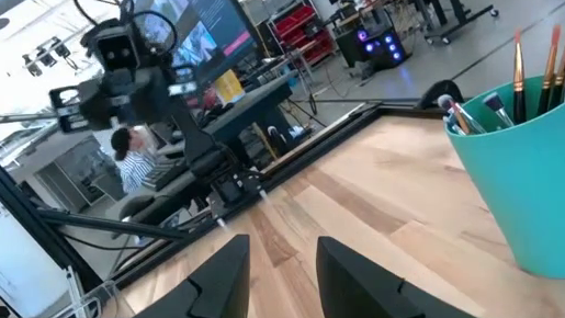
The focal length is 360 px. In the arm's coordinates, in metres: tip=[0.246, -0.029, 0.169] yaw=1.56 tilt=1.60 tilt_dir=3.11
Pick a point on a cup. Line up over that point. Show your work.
Cup: at (534, 178)
Going straight down, the gripper lands: below the picture
Gap right in the picture ≈ 0.137 m
Gap up in the picture ≈ 0.117 m
Picture right, in the arm's axes = (cos(yaw), sin(yaw)) = (cos(1.56), sin(1.56)) = (0.011, 1.000)
Picture up, in the arm's axes = (-sin(yaw), cos(yaw)) = (-1.000, 0.011)
Move = gap right · picture right + gap up · picture up = 0.137 · (0.011, 1.000) + 0.117 · (-1.000, 0.011) = (-0.115, 0.138) m
Target = tip + move = (0.246, -0.029) + (-0.115, 0.138) = (0.131, 0.109) m
Distance to move = √((-0.115)² + 0.138²) = 0.180 m
Lined up to begin with (within 0.02 m)? 0.180 ≥ 0.02, so no
